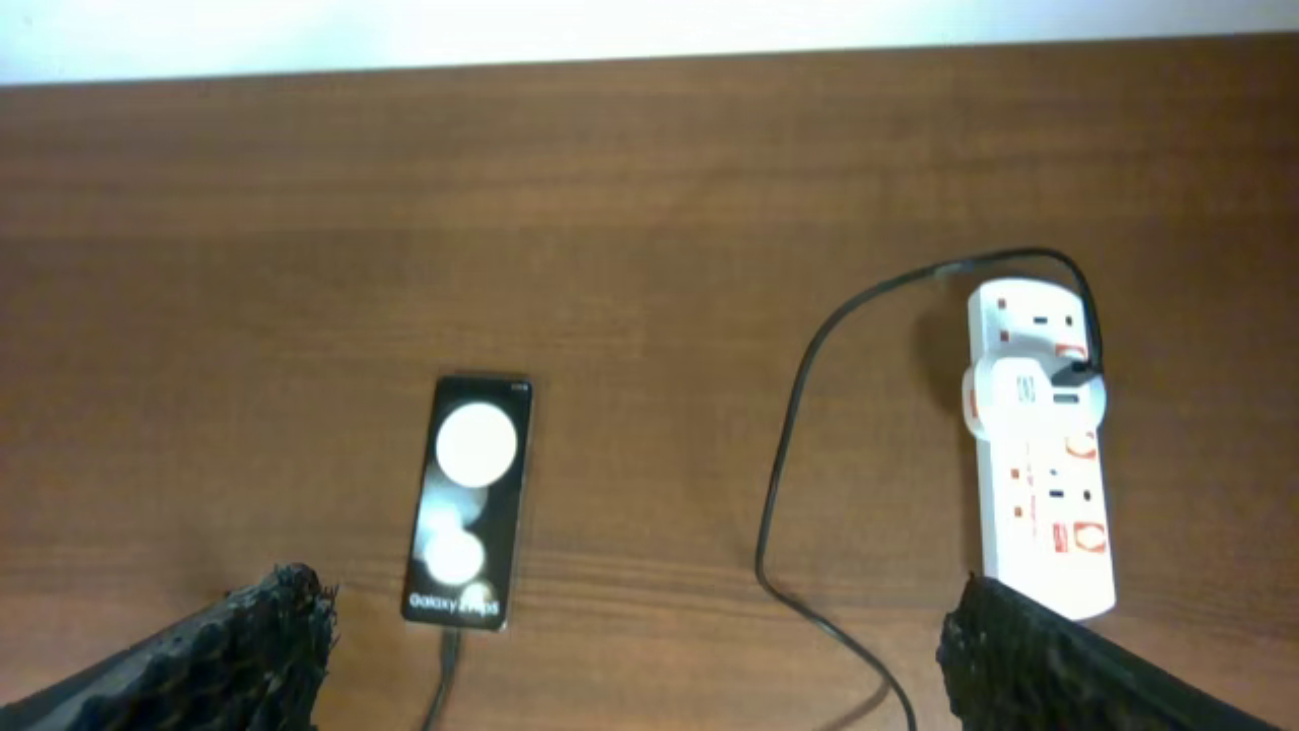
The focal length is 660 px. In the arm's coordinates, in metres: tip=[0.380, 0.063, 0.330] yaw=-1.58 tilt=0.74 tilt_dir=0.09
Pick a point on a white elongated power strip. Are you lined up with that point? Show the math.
White elongated power strip: at (1048, 557)
Spot straight below the gripper: (694, 581)
Offset right in the image ~ 0.208 m
Offset up in the image ~ 0.015 m
Image right, in the arm's axes = (cos(yaw), sin(yaw)) = (cos(-1.58), sin(-1.58)) = (-0.009, -1.000)
Image up, in the arm's axes = (-sin(yaw), cos(yaw)) = (1.000, -0.009)
Move = offset right * image right + offset up * image up = 0.208 * (-0.009, -1.000) + 0.015 * (1.000, -0.009) = (0.013, -0.208) m
Target = tip + move = (0.380, 0.063) + (0.013, -0.208) = (0.393, -0.145) m
Length of the move = sqrt(0.013**2 + (-0.208)**2) = 0.208 m
Lined up (within 0.02 m)? 0.208 >= 0.02, so no
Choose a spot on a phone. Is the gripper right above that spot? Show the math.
Phone: at (475, 453)
Spot straight below the gripper: (694, 581)
Offset right in the image ~ -0.147 m
Offset up in the image ~ 0.082 m
Image right, in the arm's axes = (cos(yaw), sin(yaw)) = (cos(-1.58), sin(-1.58)) = (-0.009, -1.000)
Image up, in the arm's axes = (-sin(yaw), cos(yaw)) = (1.000, -0.009)
Move = offset right * image right + offset up * image up = -0.147 * (-0.009, -1.000) + 0.082 * (1.000, -0.009) = (0.083, 0.146) m
Target = tip + move = (0.380, 0.063) + (0.083, 0.146) = (0.463, 0.209) m
Length of the move = sqrt(0.083**2 + 0.146**2) = 0.168 m
Lined up (within 0.02 m)? 0.168 >= 0.02, so no
